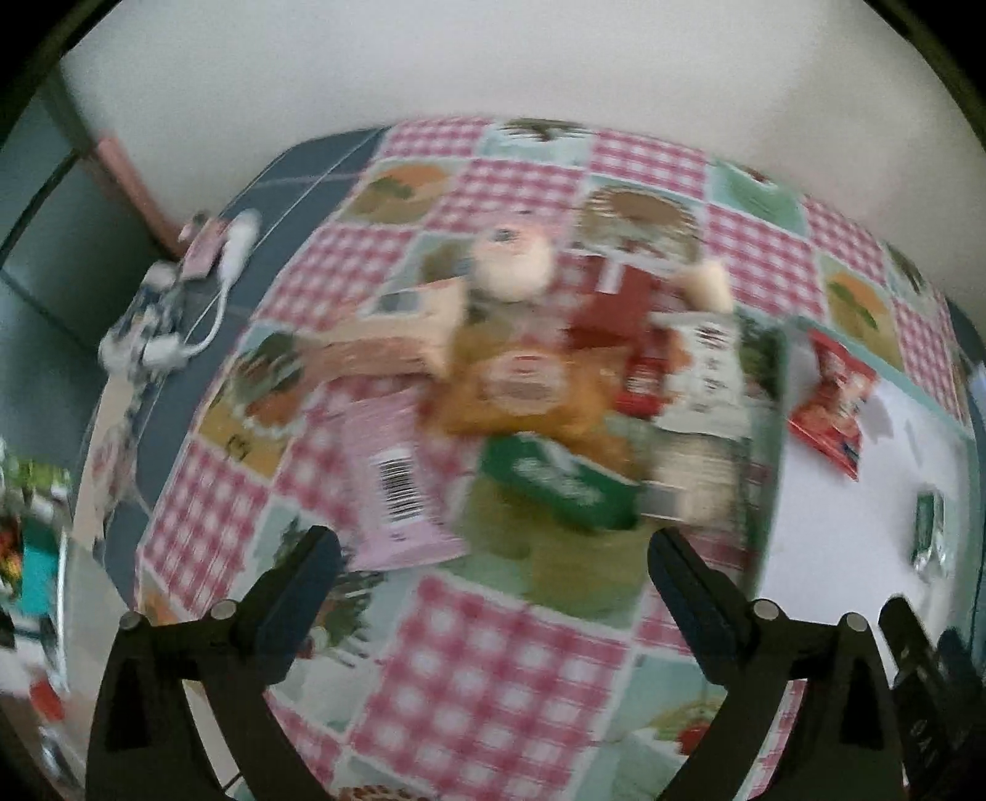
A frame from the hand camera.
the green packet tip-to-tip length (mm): 80
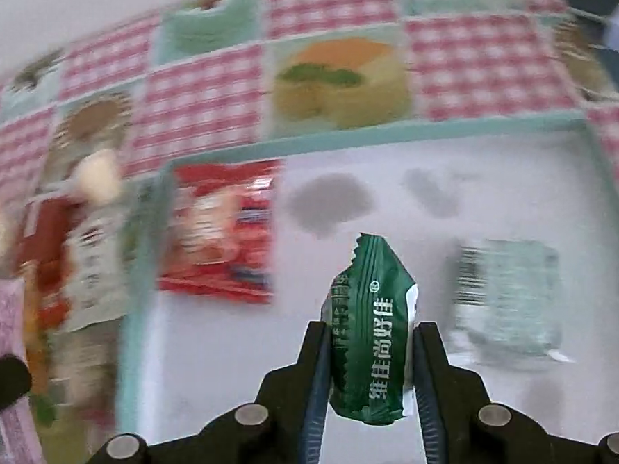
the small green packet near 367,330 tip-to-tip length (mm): 51
